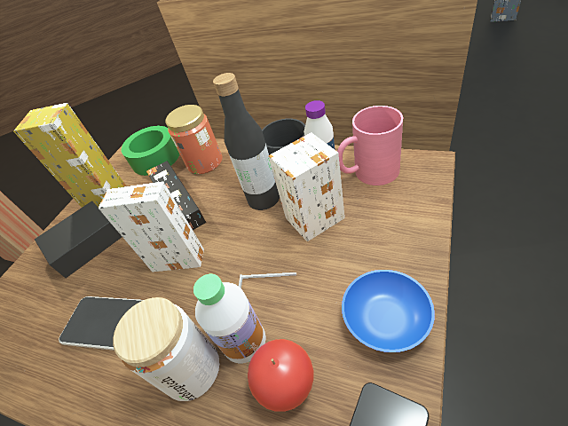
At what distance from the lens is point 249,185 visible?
583 mm

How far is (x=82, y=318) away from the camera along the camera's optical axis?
21.15 inches

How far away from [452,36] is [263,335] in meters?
0.727

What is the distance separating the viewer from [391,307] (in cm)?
46.1

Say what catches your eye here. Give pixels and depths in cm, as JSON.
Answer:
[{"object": "hex key", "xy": [264, 275], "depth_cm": 53.0}, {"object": "bottle", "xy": [246, 146], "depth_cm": 52.6}, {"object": "mug", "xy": [375, 147], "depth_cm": 55.5}]

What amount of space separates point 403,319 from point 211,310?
238mm

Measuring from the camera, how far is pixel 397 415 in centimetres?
37.7

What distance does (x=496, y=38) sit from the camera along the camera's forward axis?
2.322 m

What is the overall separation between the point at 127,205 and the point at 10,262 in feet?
5.854

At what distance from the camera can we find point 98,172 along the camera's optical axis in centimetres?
66.4

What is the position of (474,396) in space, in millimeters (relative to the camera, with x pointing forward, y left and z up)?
(1037, -551, -530)

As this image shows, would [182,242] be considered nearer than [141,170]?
Yes

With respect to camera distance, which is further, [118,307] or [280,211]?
[280,211]

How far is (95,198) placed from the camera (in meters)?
0.689

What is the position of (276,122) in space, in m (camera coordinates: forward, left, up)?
(0.647, 0.014, 0.164)

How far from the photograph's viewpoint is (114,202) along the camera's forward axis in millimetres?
467

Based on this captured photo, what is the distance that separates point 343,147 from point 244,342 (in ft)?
1.071

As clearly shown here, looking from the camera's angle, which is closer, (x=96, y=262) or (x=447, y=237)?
(x=447, y=237)
